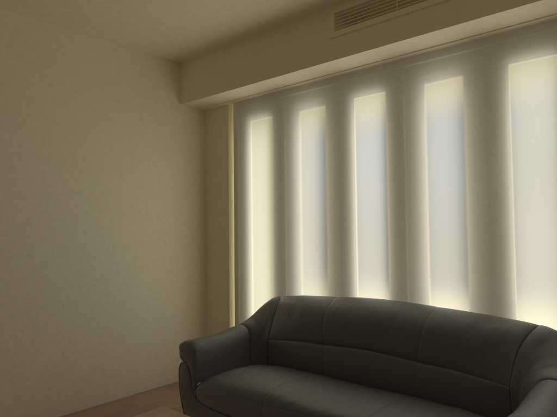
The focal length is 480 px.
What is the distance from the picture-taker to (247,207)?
4.37 m

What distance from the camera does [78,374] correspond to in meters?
3.77

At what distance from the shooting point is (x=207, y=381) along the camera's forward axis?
3.15 m

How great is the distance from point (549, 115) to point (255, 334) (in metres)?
2.43

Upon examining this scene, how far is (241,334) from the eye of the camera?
3.56 meters

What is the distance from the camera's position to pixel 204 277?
15.6 feet

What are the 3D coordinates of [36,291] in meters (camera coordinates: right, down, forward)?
(-1.78, 0.61, 3.55)

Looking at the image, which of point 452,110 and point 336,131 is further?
point 336,131

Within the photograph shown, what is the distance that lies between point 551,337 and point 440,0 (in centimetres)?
202

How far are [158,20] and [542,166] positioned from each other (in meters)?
2.86

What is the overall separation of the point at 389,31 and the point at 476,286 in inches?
68.1

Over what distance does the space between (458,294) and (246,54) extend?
250 cm

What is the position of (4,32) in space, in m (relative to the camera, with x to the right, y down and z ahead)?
(-1.97, -1.26, 3.46)

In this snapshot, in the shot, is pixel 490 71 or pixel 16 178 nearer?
pixel 490 71

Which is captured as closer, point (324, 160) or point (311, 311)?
point (311, 311)

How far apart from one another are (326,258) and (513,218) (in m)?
1.40

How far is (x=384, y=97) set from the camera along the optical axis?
3.47m

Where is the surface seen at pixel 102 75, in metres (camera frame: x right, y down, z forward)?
(-1.46, -1.11, 4.01)

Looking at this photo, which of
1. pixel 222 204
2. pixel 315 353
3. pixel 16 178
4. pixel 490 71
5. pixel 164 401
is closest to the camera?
pixel 490 71

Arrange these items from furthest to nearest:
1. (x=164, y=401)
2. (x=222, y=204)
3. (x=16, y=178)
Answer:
1. (x=222, y=204)
2. (x=164, y=401)
3. (x=16, y=178)

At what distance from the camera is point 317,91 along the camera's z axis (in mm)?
3871

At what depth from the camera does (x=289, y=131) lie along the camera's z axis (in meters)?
4.06

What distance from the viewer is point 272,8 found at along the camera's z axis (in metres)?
3.49
